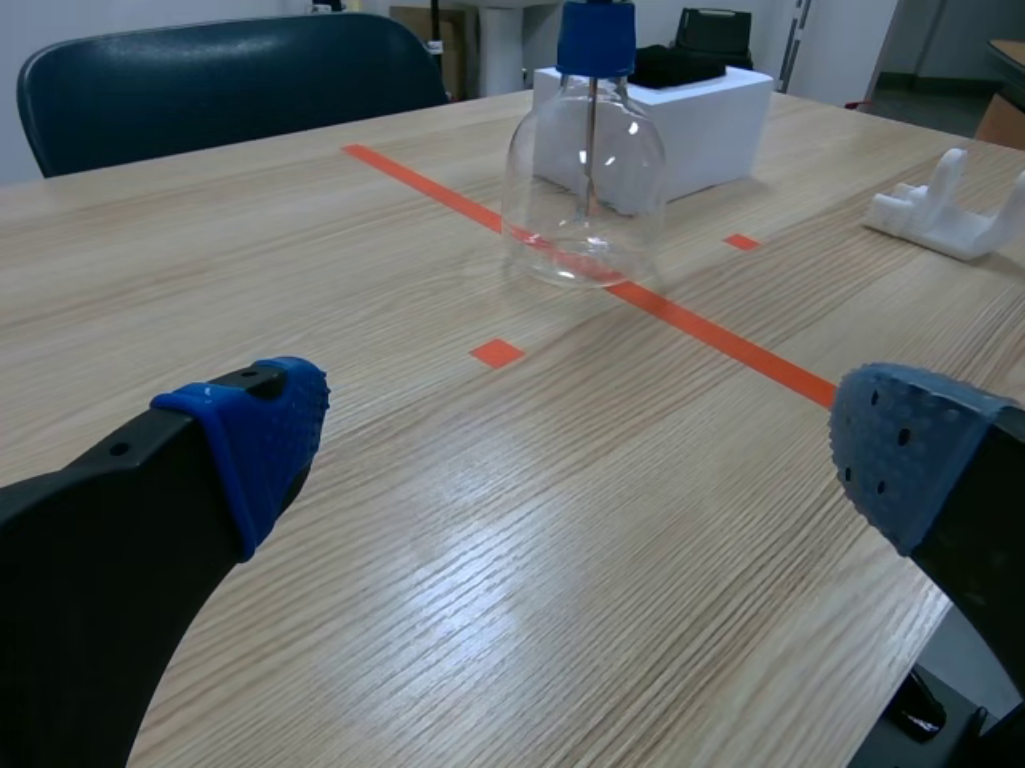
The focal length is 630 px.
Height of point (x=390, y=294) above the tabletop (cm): 0
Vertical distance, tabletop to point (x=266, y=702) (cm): 0
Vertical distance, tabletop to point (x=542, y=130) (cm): 9
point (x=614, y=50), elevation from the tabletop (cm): 13
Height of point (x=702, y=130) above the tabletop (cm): 5
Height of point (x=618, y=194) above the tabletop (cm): 6
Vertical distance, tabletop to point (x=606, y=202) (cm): 6
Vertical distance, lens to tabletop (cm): 18
